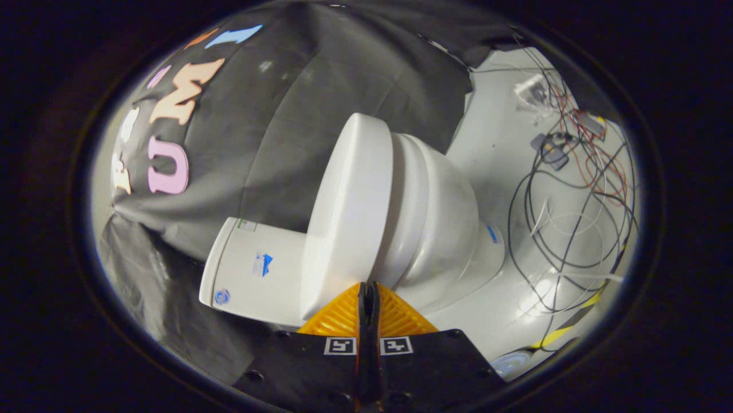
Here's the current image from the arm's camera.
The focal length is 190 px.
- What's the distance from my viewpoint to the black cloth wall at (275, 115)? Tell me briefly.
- Roughly 0.504 m.
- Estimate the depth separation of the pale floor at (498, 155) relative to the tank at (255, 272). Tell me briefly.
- Something like 0.066 m.
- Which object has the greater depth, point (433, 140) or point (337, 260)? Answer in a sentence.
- Point (433, 140) is more distant.
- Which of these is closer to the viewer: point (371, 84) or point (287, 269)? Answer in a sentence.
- The closer one is point (287, 269).
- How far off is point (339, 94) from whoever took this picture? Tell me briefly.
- 0.533 m from the camera.
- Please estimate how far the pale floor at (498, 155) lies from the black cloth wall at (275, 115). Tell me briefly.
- Roughly 0.760 m.
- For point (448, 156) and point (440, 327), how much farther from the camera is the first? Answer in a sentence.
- The gap is 0.232 m.
